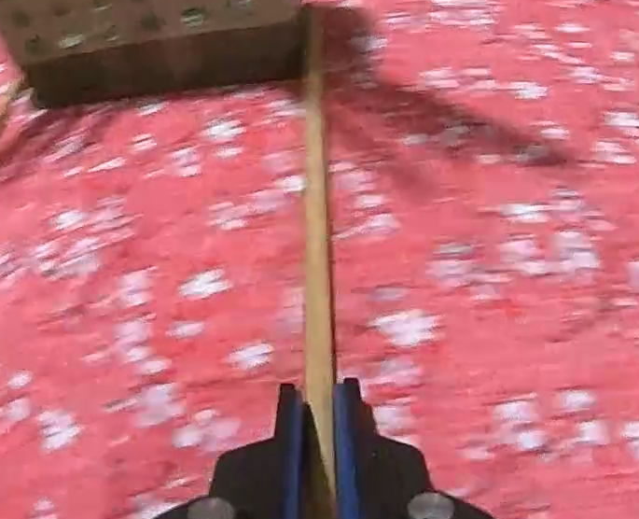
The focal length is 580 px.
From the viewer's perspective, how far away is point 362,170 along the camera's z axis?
18.0 centimetres

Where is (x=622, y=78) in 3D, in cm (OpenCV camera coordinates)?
(12.2, -7.3, 20.0)

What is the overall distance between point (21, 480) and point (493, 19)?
249 mm

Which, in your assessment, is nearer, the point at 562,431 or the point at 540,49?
the point at 562,431

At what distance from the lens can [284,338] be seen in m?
0.146

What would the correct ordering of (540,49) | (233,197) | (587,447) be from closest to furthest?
(587,447), (233,197), (540,49)

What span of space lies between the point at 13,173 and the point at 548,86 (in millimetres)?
212

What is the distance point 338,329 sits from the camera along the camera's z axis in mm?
145

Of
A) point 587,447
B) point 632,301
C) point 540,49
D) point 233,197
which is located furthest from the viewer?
point 540,49

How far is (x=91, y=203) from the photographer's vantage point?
186 mm

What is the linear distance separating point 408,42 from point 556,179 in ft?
0.305

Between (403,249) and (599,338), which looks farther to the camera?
(403,249)

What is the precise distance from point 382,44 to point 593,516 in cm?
19.0

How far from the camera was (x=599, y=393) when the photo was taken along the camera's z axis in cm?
12.5

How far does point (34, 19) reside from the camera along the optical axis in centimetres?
19.6

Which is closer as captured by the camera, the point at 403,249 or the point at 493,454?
the point at 493,454

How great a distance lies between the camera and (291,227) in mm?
168

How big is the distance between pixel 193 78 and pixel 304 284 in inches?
4.45

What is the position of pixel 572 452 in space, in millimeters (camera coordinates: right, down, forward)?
(58, 44, 117)

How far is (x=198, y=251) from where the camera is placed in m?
0.167

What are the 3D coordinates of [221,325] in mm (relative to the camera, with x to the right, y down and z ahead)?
(-26, 17, 150)

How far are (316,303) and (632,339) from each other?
8.4 centimetres

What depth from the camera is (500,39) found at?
22.1 cm
